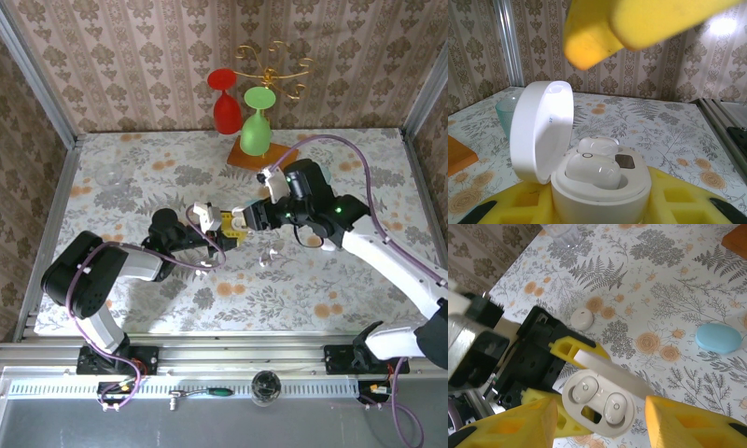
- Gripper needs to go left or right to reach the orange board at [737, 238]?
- right
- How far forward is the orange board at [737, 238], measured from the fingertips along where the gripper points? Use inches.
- 11.6 in
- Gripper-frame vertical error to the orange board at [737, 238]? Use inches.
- up 3.7 in
